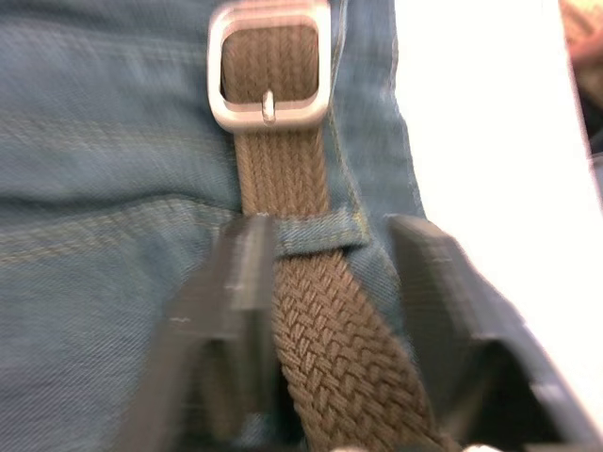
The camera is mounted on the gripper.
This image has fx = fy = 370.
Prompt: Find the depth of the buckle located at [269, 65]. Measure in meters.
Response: Around 0.115m.

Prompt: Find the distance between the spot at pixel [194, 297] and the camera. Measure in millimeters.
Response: Around 64mm.

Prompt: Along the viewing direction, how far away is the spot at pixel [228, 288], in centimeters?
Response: Around 6.4cm.

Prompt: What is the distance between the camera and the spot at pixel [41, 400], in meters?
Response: Around 0.090m.

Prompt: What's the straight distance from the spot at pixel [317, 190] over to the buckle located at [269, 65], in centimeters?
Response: Around 4.2cm.

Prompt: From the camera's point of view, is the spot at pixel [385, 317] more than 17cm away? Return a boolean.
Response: False

